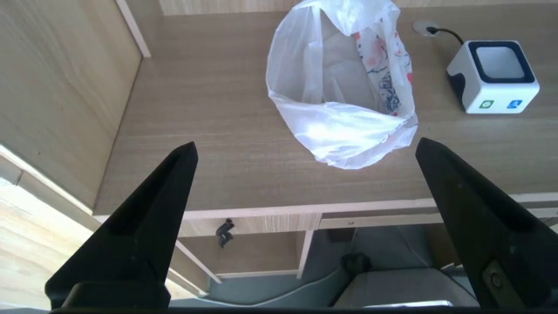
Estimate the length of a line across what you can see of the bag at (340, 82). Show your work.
Actual size ≈ 22.1 cm
Edge pixels: (269, 91), (411, 75)
Size in the image = √((411 − 269)² + (91 − 75)²) = 143 px
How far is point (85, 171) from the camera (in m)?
0.376
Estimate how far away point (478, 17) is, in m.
0.637
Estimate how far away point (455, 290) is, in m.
0.961
